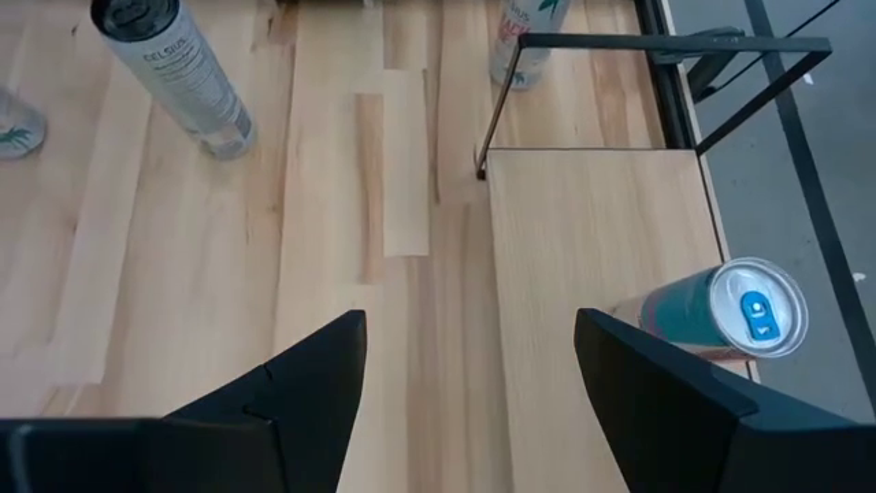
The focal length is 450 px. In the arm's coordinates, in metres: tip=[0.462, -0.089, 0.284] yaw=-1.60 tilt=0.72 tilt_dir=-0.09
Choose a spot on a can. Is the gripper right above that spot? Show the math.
Can: pixel (147, 28)
Spot straight below the gripper: (429, 388)
Offset right in the image: about -0.192 m
Offset up in the image: about 0.213 m
Image right, in the arm's axes = (cos(yaw), sin(yaw)) = (cos(-1.60), sin(-1.60)) = (-0.029, -1.000)
Image up, in the arm's axes = (-sin(yaw), cos(yaw)) = (1.000, -0.029)
Move = offset right * image right + offset up * image up = -0.192 * (-0.029, -1.000) + 0.213 * (1.000, -0.029) = (0.219, 0.186) m
New position = tip + move = (0.462, -0.089) + (0.219, 0.186) = (0.681, 0.097) m
Length of the move = sqrt(0.219^2 + 0.186^2) = 0.287 m
Lined up (within 0.02 m)? 0.287 >= 0.02, so no
